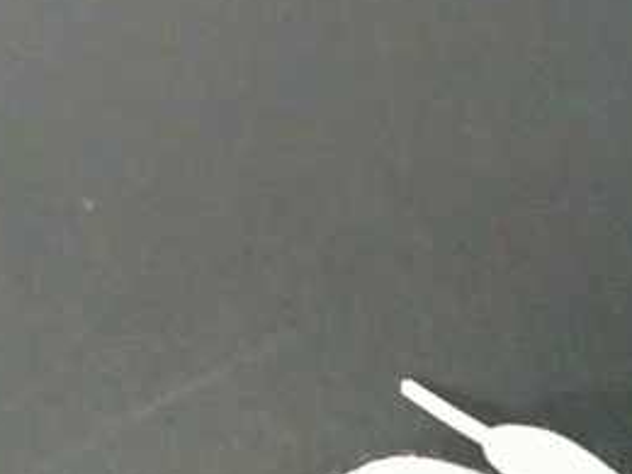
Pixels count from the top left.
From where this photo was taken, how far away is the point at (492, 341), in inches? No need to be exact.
6 in from the camera.
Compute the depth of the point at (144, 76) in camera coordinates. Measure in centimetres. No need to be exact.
20 cm.
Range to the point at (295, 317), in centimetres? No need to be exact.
Roughly 18 cm.
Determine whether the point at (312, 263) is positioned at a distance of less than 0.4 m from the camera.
Yes.
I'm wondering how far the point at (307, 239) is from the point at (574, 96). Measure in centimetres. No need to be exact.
5 cm
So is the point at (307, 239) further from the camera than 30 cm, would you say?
No.
